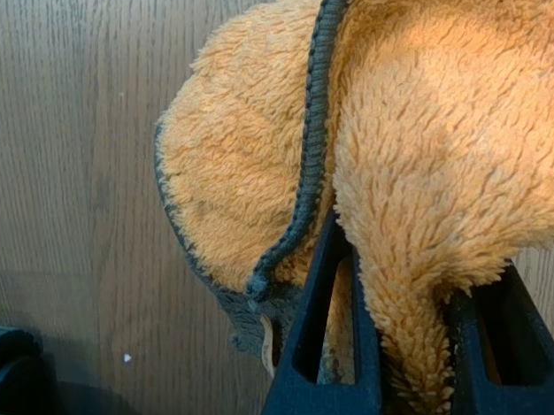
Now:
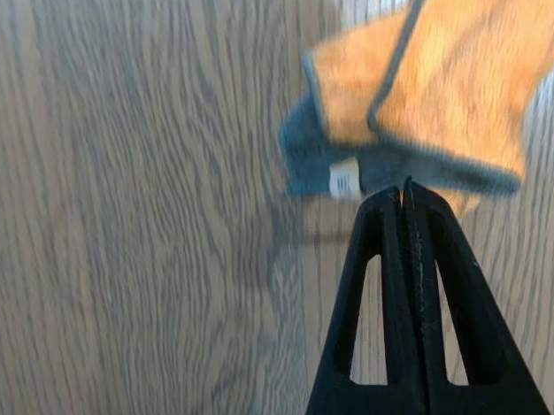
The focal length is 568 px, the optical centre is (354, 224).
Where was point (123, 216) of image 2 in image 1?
hidden
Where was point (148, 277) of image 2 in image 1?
hidden
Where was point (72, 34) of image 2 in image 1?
out of view
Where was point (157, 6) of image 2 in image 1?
out of view
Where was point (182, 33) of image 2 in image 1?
out of view
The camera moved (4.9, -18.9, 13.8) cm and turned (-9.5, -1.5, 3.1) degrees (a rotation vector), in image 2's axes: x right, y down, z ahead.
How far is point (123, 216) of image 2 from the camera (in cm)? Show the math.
Same point in image 1: hidden, so can't triangulate
Depth ~ 35.1 cm
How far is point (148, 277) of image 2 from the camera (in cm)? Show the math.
Same point in image 1: hidden, so can't triangulate
Depth ~ 36.5 cm
